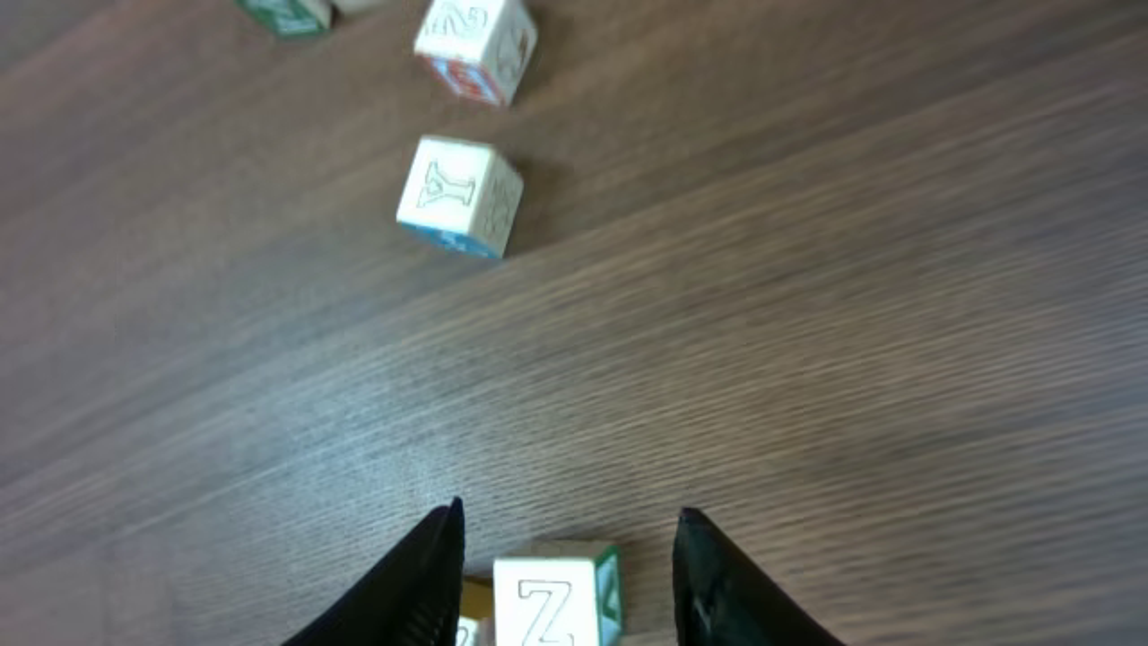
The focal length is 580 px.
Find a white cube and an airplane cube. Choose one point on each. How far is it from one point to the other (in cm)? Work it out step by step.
White cube: at (476, 42), depth ≈ 20.2 cm
Airplane cube: at (463, 185), depth ≈ 19.2 cm
Offset in the image plane ≈ 5.3 cm
Depth offset = 20.2 - 19.2 = 1.0 cm
Straight-line distance = √(offset in the image plane² + depth offset²) = √(5.3² + 1.0²) = 5.4 cm
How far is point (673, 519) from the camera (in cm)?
18.3
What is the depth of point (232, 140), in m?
0.269
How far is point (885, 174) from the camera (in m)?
0.181
